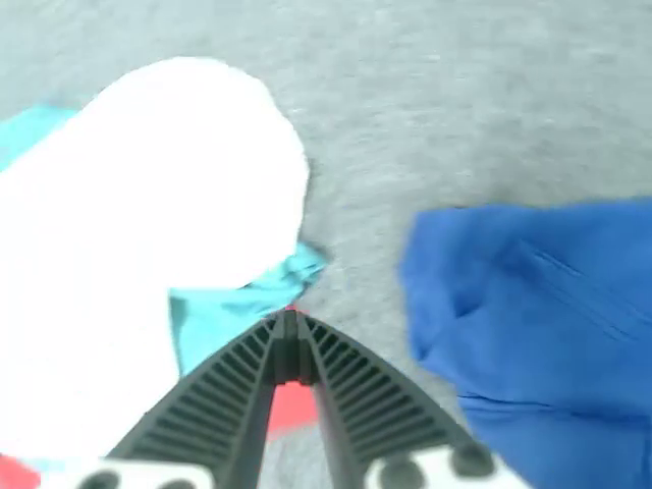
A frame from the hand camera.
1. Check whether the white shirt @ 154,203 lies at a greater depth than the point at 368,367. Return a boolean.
True
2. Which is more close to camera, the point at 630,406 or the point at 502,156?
point at 630,406
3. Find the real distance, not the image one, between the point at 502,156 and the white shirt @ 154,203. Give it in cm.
24.2
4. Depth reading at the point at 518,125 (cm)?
32.8
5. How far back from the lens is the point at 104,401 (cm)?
29.5
